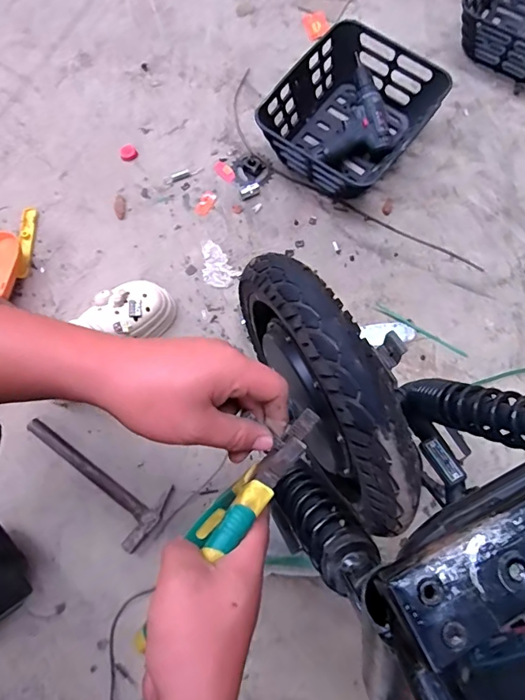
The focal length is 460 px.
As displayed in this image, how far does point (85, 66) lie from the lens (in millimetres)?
1057

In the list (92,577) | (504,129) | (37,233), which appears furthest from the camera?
(504,129)

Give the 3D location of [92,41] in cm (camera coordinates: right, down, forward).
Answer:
(-39.1, -70.8, 106.3)

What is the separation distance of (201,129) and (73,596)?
94.3 cm

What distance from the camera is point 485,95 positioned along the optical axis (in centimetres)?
107.0

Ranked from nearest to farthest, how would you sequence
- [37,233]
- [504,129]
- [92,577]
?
[92,577] → [37,233] → [504,129]

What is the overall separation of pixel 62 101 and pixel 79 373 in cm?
99.4

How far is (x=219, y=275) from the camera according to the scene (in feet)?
2.980

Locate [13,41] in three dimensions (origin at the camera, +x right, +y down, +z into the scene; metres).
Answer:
(-0.574, -0.710, 1.066)

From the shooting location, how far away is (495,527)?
0.611ft

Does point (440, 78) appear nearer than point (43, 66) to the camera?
Yes

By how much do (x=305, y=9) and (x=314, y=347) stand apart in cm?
106.9

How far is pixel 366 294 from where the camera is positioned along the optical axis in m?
0.907

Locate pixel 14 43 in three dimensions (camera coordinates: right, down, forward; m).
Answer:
(-0.569, -0.705, 1.063)

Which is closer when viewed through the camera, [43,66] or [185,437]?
[185,437]

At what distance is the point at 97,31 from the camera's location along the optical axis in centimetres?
107.4

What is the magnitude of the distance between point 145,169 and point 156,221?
122 mm

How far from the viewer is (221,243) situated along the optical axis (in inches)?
36.59

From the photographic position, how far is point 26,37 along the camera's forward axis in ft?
3.484

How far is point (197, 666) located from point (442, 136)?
110.8 cm

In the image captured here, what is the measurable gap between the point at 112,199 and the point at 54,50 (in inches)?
16.59

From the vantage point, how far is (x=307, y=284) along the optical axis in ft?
1.613

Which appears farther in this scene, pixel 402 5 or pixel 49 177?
pixel 402 5
